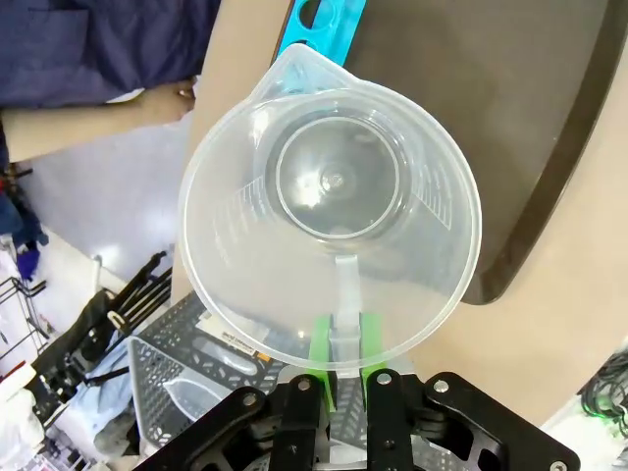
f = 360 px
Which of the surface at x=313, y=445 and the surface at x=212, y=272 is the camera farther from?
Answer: The more distant is the surface at x=212, y=272.
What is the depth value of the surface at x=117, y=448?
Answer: I'd estimate 160.5 cm.
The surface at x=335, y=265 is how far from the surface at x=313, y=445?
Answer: Best guess: 11.0 cm.
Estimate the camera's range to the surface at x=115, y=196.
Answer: The depth is 170.2 cm.
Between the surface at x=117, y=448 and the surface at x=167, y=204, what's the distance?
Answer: That's roughly 146.4 cm.
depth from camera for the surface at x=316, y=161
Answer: Its depth is about 18.4 cm.
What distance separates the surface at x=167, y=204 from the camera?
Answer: Looks like 161.0 cm.
